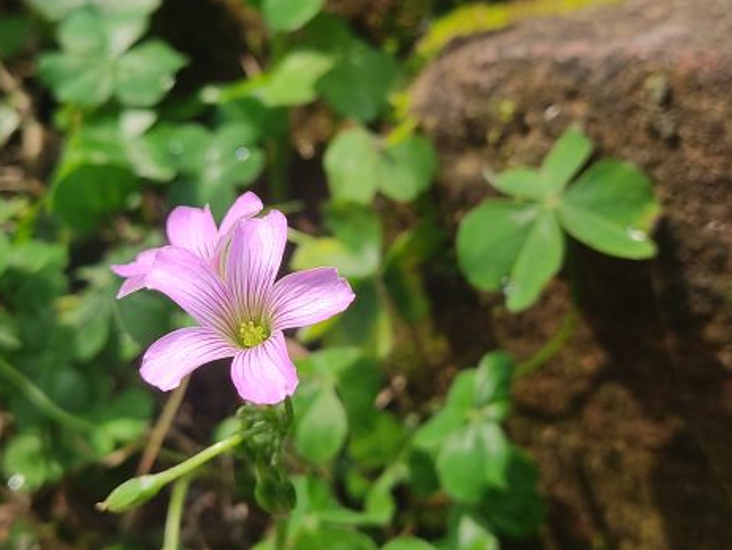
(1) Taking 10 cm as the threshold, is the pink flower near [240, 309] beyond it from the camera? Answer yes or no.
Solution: yes
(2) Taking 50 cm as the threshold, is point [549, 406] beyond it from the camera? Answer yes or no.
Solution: no
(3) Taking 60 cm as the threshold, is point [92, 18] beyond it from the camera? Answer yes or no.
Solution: no
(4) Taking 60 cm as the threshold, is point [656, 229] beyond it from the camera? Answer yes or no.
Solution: no
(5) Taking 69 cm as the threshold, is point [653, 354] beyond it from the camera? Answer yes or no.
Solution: no
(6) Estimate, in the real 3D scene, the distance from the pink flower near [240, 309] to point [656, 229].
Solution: 8.9 cm or so.
